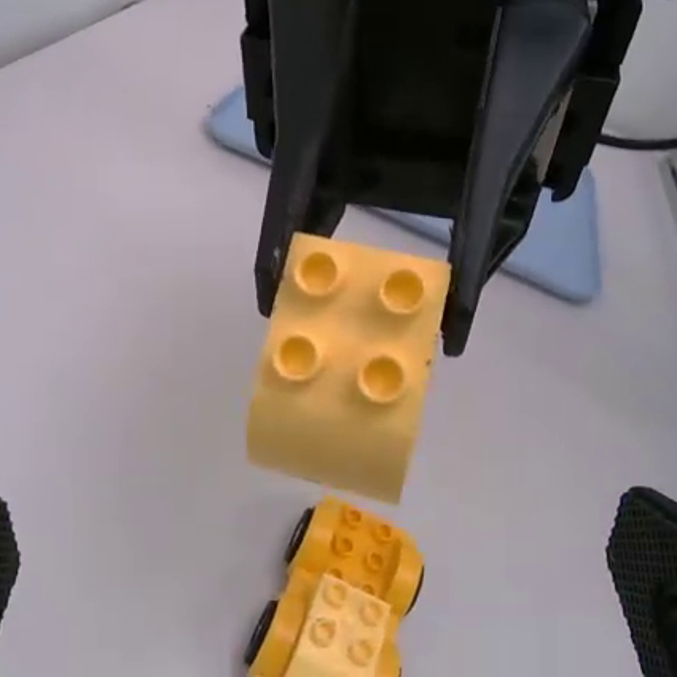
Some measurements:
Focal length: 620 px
[INFO] fingertips to the yellow block at pixel column 351, row 365: 3 centimeters
